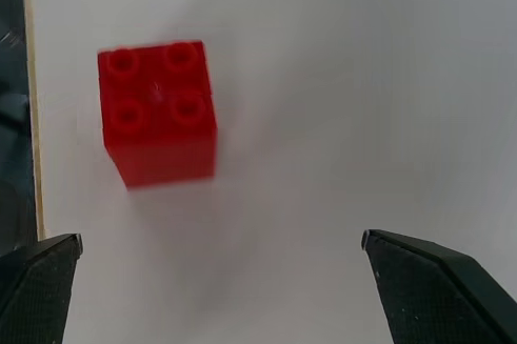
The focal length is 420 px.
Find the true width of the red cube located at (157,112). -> roughly 1.2 in
